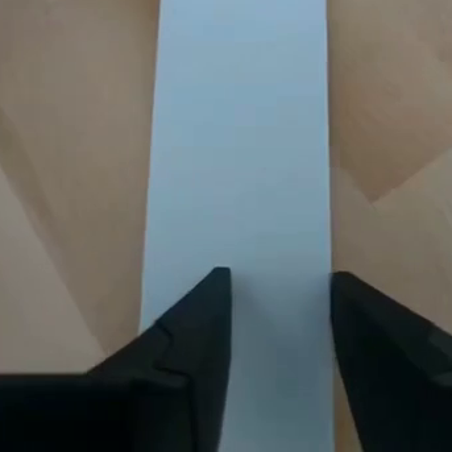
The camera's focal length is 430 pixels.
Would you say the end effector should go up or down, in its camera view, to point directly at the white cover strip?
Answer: up
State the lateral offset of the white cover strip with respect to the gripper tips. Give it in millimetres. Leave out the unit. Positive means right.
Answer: -10
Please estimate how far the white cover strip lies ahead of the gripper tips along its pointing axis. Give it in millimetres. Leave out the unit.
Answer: 12
